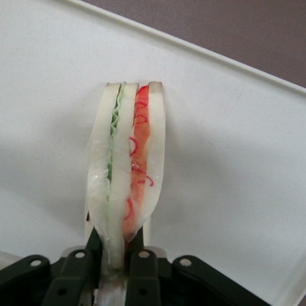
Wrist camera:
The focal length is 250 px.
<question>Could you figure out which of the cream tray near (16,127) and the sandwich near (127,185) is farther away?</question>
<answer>the cream tray</answer>
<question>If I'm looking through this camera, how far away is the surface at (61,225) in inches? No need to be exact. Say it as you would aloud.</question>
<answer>nine inches</answer>
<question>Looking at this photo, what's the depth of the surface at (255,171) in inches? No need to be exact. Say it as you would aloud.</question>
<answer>nine inches</answer>
